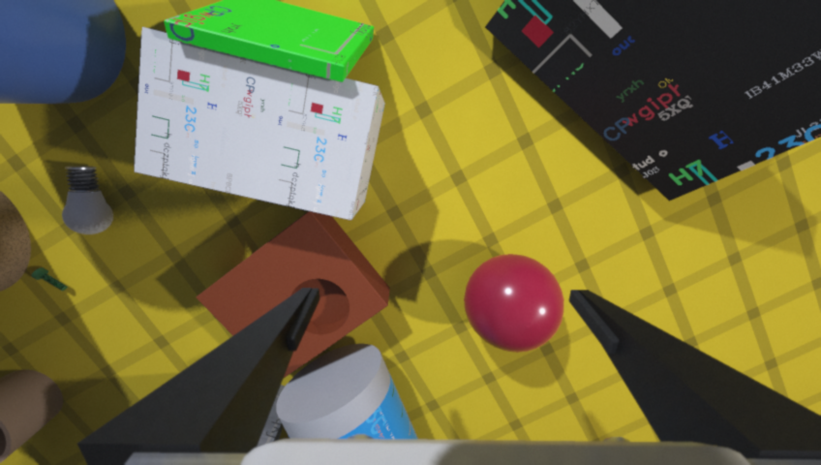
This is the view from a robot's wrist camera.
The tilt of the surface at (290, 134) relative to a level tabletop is 0°.
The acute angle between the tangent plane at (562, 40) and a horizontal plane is 45°.
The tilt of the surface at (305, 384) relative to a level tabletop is 90°.
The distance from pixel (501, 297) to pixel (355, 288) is 8.2 centimetres.
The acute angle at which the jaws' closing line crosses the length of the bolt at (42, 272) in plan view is 38°.
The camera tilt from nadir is 13°.
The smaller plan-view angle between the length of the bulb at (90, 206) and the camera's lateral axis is 87°.
